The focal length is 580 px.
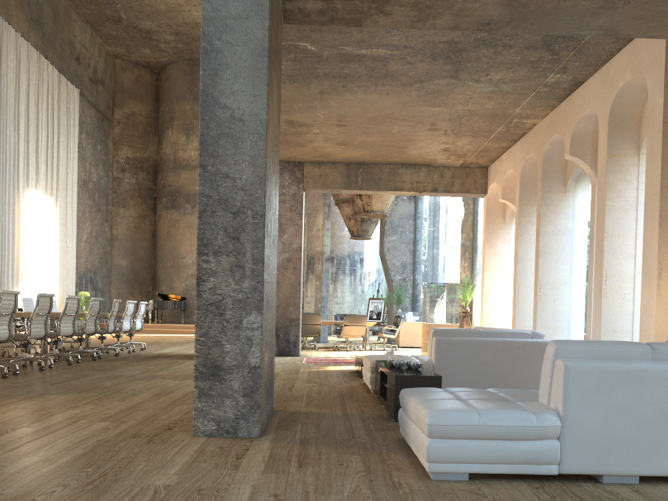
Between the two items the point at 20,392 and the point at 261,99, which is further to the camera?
the point at 20,392

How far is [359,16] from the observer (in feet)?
16.5

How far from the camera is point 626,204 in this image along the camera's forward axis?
270 inches

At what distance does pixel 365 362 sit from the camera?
21.3 feet

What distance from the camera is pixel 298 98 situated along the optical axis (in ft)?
27.8

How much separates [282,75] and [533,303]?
5415mm

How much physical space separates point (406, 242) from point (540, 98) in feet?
33.2

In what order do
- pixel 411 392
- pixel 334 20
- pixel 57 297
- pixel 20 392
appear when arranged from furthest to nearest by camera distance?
pixel 57 297 > pixel 20 392 > pixel 334 20 > pixel 411 392

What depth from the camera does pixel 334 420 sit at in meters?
4.40

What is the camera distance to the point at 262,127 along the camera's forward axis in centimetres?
394

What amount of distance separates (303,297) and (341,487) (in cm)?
1581

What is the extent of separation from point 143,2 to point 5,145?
7899 mm

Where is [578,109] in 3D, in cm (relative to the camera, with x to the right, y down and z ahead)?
(316, -180, 781)

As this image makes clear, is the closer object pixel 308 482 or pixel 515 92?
pixel 308 482

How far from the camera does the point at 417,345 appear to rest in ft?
52.0

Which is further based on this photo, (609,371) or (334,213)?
(334,213)

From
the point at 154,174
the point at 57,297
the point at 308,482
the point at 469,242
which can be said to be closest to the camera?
the point at 308,482

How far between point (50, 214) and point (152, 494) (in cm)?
1892

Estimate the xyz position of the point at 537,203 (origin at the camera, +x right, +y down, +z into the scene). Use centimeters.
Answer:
(310, -71, 902)

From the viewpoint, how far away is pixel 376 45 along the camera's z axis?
685cm

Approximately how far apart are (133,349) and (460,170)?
291 inches

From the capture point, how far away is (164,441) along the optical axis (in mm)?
3532

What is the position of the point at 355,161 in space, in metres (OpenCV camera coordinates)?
(0.41, -1.71, 11.68)
